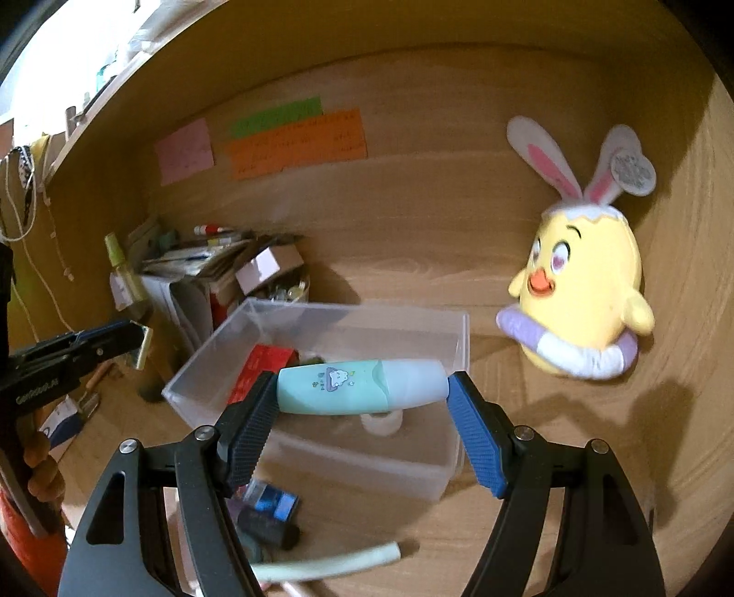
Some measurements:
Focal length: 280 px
For this image, determine the depth of the point at column 393, row 215.
=> 348 millimeters
camera to the chick at column 582, row 294 distance pls
=> 186 millimeters
Which is more close to camera, the marker at column 363, row 387 or the point at column 475, row 293?
=> the marker at column 363, row 387
what's the real distance the chick at column 582, row 294 to the marker at column 363, row 387
=> 207 millimeters
How far into the scene is the point at column 223, row 491, counting from the camera?
=> 58 millimeters
